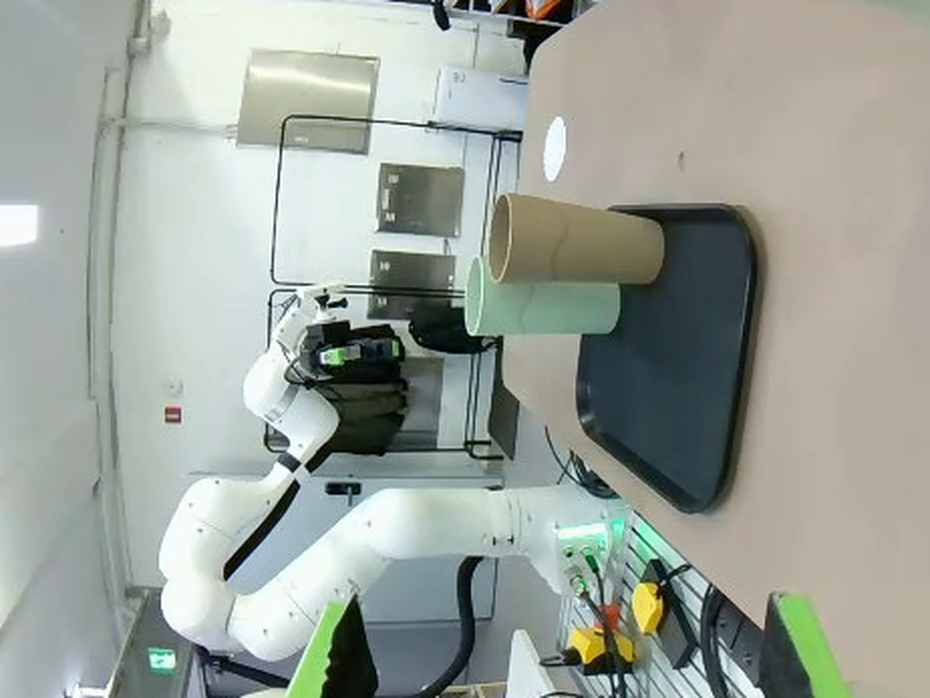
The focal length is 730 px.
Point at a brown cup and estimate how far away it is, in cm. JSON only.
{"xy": [540, 238], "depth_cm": 63.6}
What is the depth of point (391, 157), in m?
4.142
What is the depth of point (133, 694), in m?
3.792
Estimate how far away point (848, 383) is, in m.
0.445
